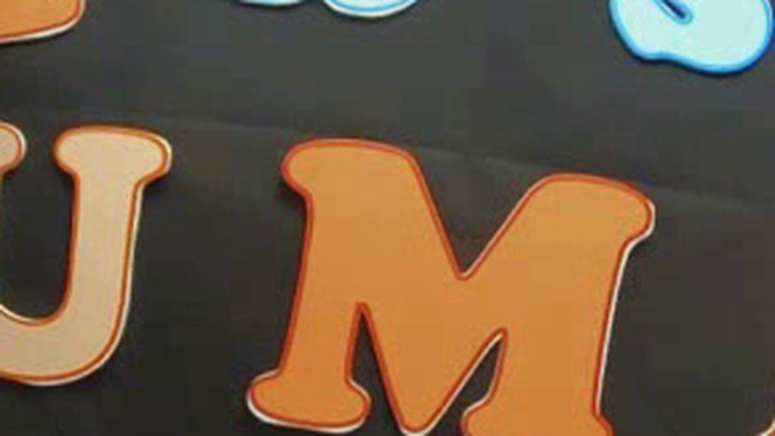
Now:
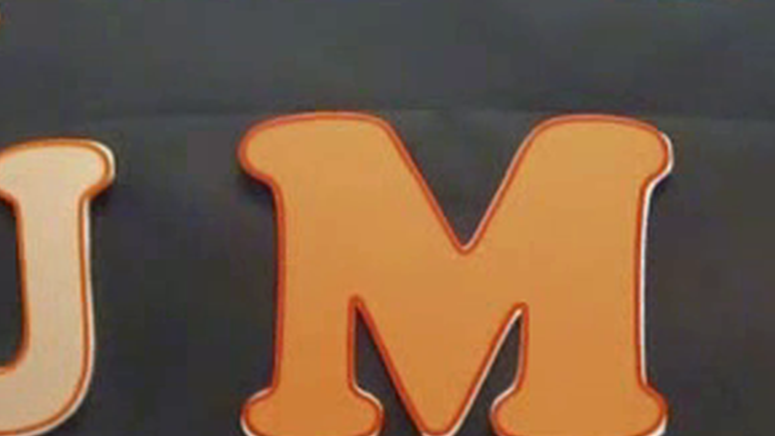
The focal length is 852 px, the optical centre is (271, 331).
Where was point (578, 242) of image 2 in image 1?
[561, 284]
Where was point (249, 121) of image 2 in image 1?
[295, 138]
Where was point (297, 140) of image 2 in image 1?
[334, 161]
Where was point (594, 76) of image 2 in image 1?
[600, 141]
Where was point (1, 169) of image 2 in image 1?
[67, 145]
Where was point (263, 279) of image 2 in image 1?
[285, 277]
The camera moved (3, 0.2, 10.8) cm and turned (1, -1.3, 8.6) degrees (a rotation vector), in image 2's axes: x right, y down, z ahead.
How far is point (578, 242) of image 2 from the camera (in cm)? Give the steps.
Same point in image 1: (561, 284)
Lens distortion: too large to triangulate
Depth by eye ≈ 68.7 cm
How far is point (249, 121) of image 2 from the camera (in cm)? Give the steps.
Same point in image 1: (295, 138)
Lens distortion: too large to triangulate
Depth by eye ≈ 73.0 cm
